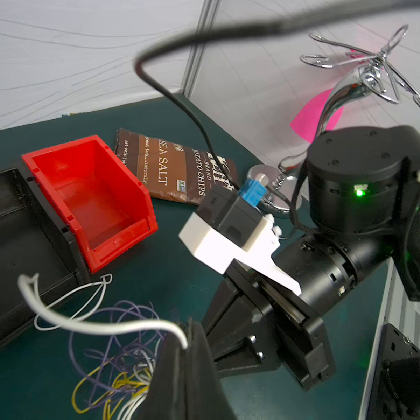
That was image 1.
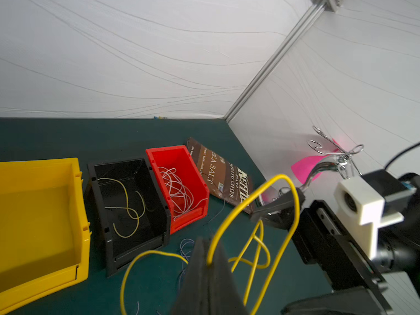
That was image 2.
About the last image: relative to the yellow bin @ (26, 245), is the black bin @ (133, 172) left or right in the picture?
Right.

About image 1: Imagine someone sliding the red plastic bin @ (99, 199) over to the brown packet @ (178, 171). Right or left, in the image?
Right.

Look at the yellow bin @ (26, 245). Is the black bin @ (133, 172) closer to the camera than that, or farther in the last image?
Farther.

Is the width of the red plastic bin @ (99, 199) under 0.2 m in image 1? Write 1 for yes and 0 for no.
1

